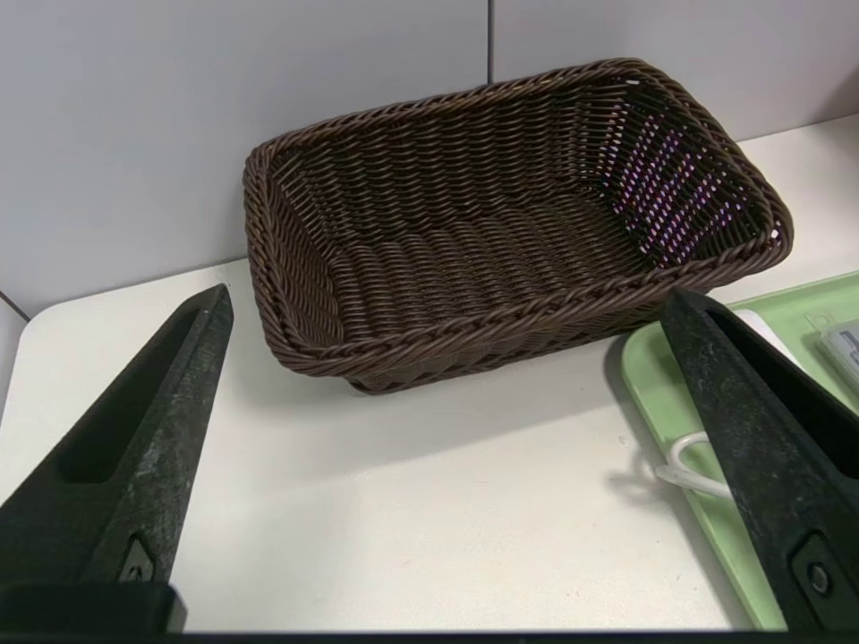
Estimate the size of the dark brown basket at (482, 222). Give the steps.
Actual size ≈ 29.7 cm
Opposite edges: (253, 278), (755, 169)
Size in the image = √((755 - 253)² + (278 - 169)²) = 514 px
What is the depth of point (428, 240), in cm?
45.7
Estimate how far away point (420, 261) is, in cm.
44.5
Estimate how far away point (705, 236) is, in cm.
36.4
